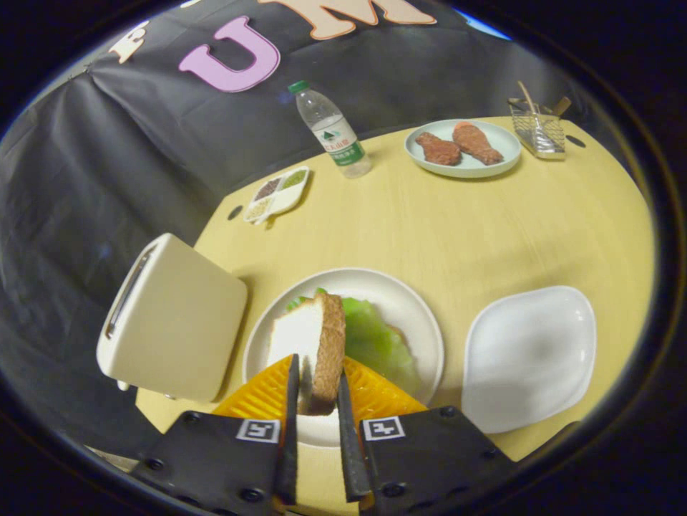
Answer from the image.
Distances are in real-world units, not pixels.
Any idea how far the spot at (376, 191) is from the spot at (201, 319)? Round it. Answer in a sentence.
Taking depth into account, the spot at (376, 191) and the spot at (201, 319) are 34 cm apart.
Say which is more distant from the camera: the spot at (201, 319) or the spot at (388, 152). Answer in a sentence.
From the camera's viewpoint, the farther of the spot at (201, 319) and the spot at (388, 152) is the spot at (388, 152).
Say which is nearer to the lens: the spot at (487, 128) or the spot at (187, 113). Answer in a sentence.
Comparing the spot at (487, 128) and the spot at (187, 113), the smaller distance from the camera belongs to the spot at (487, 128).
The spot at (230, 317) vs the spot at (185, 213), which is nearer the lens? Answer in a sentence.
Weighing the spot at (230, 317) against the spot at (185, 213) for camera distance, the nearer is the spot at (230, 317).
